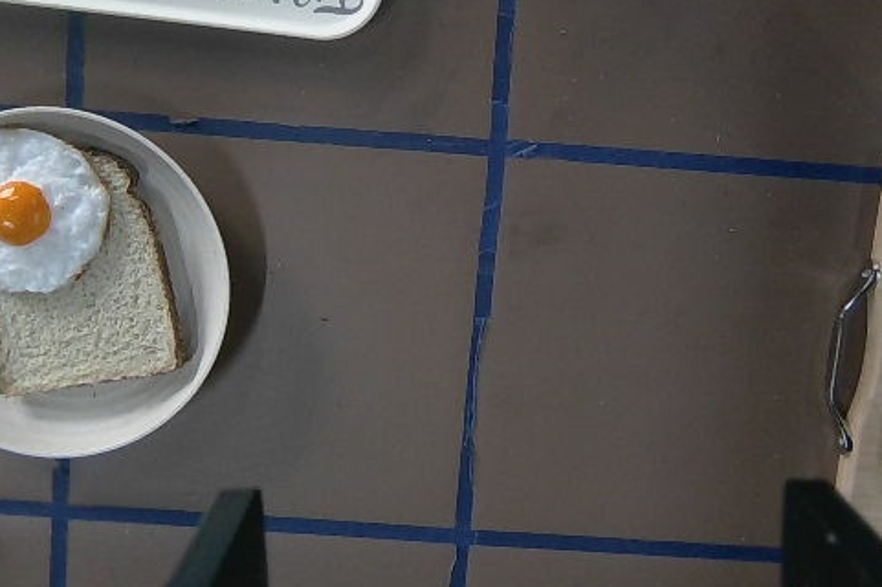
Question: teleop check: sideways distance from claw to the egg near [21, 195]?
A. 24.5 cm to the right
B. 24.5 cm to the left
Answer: B

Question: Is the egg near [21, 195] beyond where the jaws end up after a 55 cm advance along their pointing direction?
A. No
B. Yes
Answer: A

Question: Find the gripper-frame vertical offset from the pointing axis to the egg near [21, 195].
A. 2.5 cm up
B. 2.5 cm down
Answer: A

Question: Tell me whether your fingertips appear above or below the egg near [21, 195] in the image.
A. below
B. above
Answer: A

